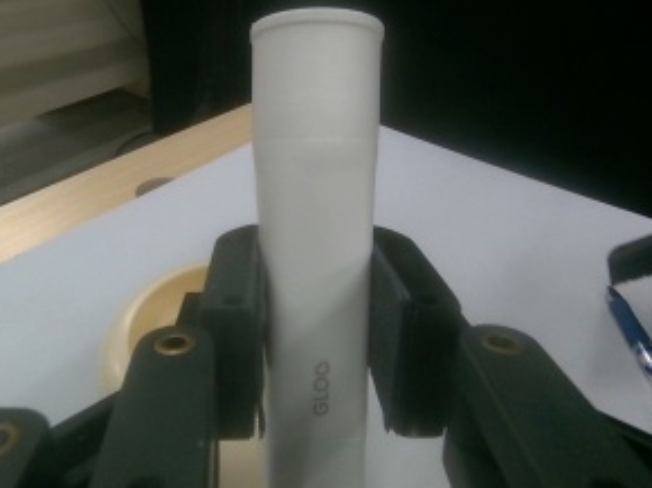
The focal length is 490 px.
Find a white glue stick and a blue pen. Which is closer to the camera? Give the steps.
White glue stick: pixel (315, 270), depth ~ 8.8 cm
Blue pen: pixel (644, 354), depth ~ 30.9 cm
Comparison: 8.8 < 30.9
Answer: white glue stick
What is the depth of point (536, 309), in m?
0.34
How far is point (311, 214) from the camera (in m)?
0.09
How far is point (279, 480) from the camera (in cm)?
9.6
